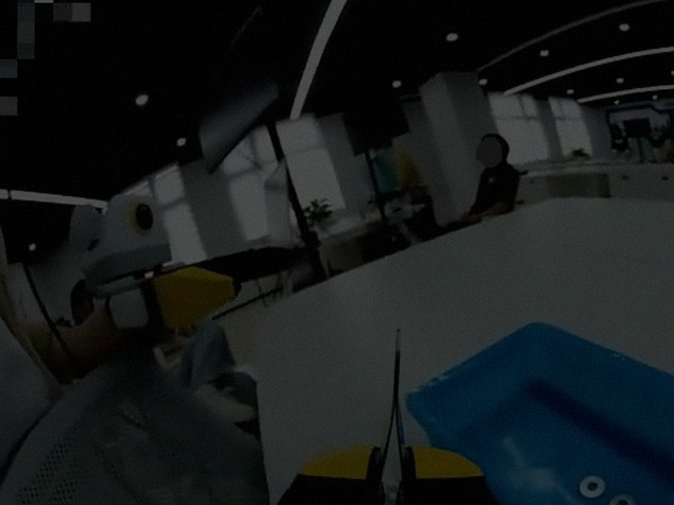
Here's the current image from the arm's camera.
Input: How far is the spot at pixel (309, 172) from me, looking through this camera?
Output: 4.34m.
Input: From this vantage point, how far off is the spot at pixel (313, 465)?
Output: 0.07m.
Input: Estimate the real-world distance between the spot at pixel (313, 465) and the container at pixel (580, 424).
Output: 0.18m.
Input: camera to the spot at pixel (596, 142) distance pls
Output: 4.37m.
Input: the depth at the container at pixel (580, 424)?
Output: 0.13m.
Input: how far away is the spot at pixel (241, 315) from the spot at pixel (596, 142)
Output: 7.37m.
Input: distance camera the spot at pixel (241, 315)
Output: 3.90m.
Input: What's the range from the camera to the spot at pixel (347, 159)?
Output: 4.42m.
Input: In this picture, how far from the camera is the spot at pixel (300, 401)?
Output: 0.29m.
